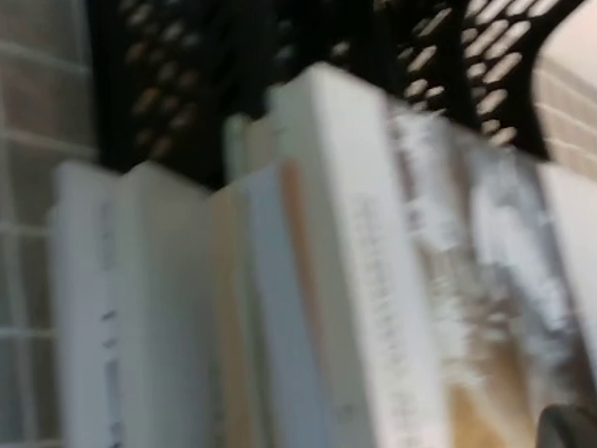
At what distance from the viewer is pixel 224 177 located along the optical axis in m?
0.312

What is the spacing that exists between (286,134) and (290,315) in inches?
2.27

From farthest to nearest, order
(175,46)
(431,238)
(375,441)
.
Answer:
(175,46) > (431,238) > (375,441)

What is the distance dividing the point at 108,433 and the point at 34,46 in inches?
7.57

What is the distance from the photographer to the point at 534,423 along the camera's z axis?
0.902ft

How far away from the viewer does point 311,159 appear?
0.801 feet

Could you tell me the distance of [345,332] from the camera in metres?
0.222

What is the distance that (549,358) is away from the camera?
0.992 ft

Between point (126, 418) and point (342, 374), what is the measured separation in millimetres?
82

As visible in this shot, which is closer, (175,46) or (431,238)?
(431,238)

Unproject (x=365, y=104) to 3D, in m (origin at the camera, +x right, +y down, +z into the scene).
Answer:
(0.022, -0.039, 0.270)

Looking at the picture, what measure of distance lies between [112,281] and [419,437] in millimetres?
119

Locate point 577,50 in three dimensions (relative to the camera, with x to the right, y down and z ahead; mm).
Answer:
(320, -198, 958)

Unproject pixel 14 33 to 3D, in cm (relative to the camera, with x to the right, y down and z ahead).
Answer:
(-12.5, -8.4, 36.3)

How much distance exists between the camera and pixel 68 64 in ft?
1.253

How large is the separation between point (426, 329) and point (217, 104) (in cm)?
13.0

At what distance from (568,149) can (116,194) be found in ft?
2.385

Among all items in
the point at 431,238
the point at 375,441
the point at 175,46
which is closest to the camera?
the point at 375,441

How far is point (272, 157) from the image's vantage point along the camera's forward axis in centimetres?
25.5

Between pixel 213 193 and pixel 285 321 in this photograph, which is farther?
pixel 213 193

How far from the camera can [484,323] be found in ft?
0.905

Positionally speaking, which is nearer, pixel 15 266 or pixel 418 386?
pixel 418 386

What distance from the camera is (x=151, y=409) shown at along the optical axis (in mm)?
256
